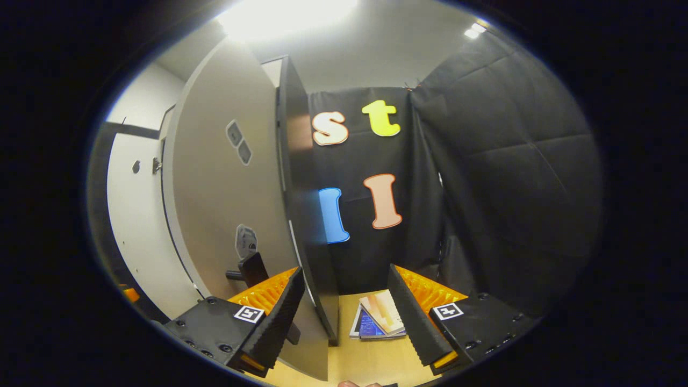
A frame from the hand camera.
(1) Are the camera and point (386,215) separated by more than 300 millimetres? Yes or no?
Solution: Yes
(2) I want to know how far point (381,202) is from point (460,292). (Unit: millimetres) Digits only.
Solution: 720
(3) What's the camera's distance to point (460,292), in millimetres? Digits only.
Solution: 605
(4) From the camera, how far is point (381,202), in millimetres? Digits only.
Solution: 823
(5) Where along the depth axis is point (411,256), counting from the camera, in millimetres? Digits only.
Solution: 849
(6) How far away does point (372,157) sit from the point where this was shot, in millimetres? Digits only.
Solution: 821
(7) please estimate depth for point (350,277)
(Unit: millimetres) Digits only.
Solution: 794
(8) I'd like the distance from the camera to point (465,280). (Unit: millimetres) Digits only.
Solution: 607
